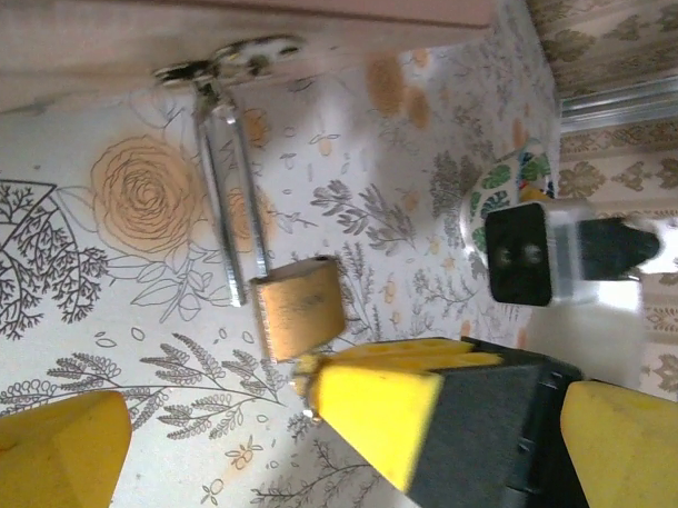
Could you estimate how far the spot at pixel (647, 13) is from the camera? Roughly 52.6 cm.
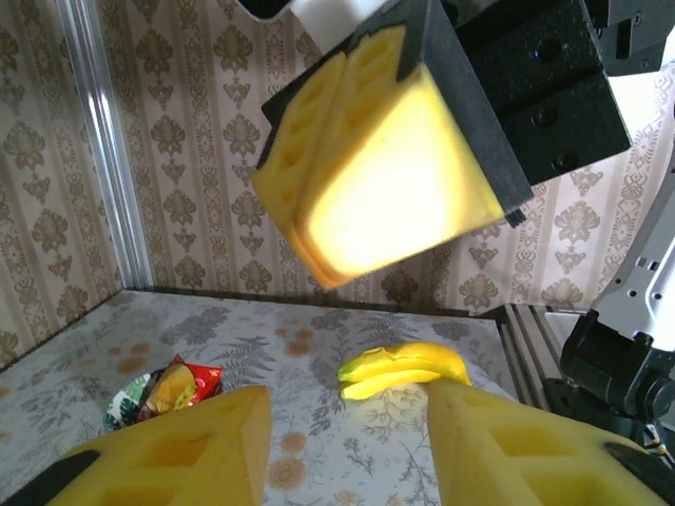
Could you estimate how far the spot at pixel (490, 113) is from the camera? Roughly 9.9 cm.
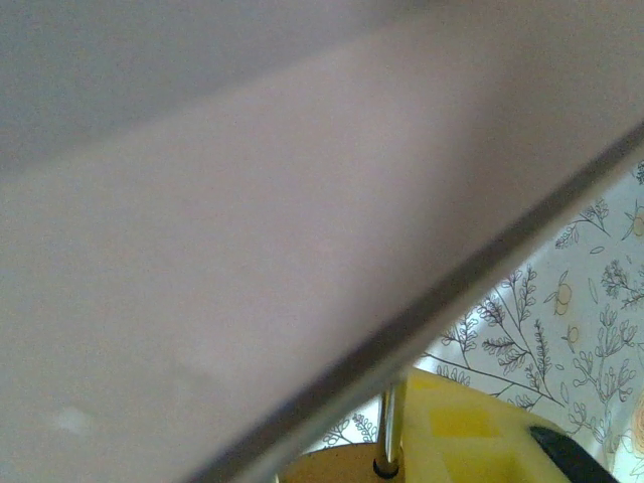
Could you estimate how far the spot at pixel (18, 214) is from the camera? Roughly 7.2 cm.
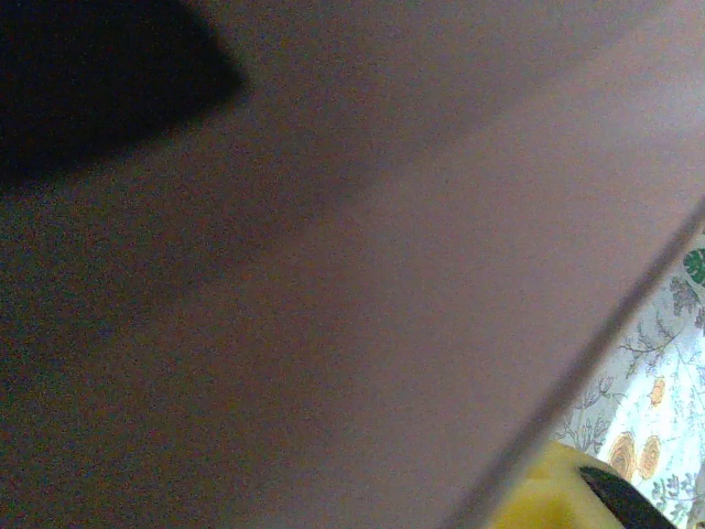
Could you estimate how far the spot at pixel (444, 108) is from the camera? Roughly 13.0 cm.
